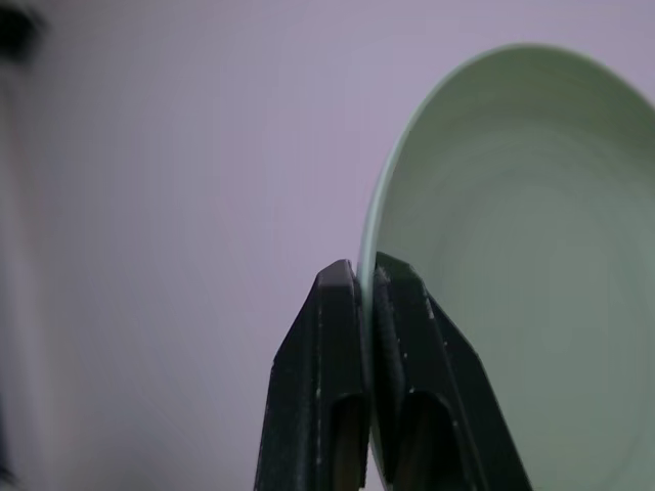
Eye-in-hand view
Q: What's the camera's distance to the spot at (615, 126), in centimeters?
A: The depth is 15.5 cm.
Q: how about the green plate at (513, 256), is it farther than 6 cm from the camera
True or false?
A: True
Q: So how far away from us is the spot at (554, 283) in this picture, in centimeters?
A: Roughly 14.4 cm.
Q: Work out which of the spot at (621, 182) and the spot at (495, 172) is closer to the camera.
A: The spot at (495, 172), I think.
